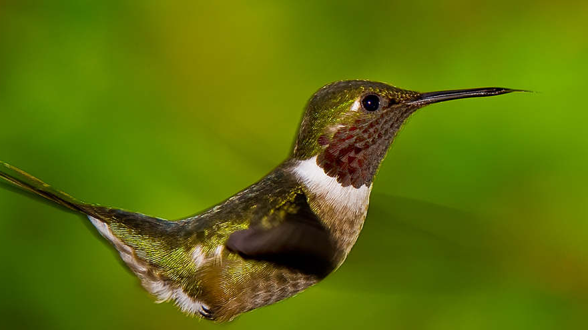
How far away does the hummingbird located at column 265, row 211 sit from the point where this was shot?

5.5in.

